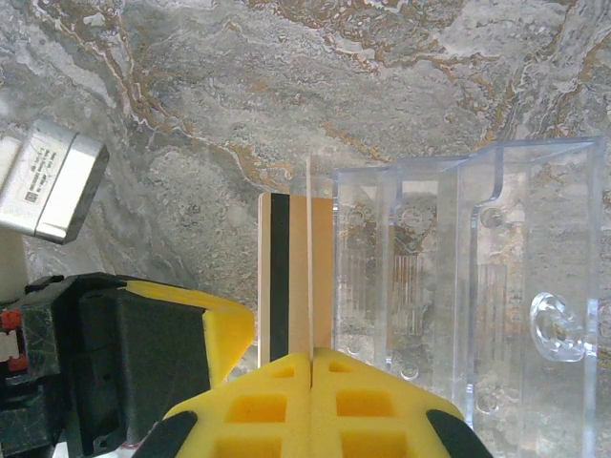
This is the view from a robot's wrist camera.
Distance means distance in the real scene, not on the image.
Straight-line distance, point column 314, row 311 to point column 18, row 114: 27 centimeters.
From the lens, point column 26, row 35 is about 25 centimeters away.
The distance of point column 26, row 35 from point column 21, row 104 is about 5 centimeters.
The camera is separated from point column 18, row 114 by 25 centimeters.
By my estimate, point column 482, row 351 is 19 centimeters from the camera.
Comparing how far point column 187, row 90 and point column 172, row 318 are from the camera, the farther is point column 187, row 90.
